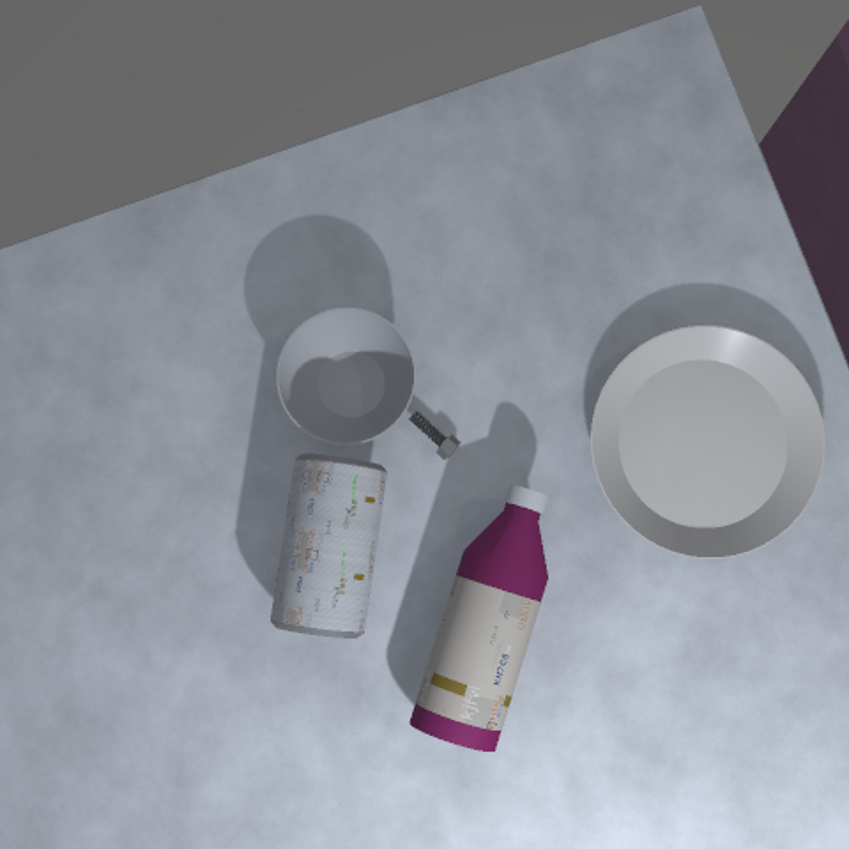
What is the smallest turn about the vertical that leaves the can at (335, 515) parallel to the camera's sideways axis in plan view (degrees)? 82
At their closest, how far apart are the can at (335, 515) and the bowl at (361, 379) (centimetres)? 1.0
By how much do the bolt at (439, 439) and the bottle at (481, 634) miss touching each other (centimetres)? 4.9
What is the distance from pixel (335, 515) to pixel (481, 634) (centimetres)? 12.8
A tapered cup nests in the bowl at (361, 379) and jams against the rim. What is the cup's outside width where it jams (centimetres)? 9.6
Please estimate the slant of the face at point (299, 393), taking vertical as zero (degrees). 33
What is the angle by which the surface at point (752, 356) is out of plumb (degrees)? 50
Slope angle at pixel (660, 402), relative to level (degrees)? 0
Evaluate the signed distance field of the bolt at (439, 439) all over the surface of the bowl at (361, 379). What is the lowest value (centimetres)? 1.4
